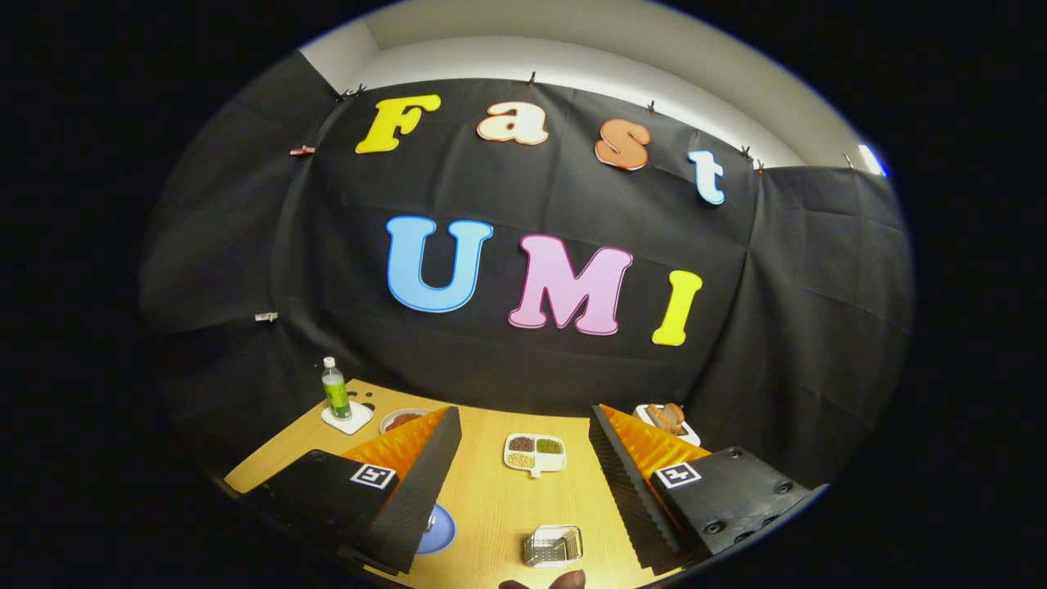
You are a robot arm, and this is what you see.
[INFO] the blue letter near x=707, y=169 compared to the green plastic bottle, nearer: the green plastic bottle
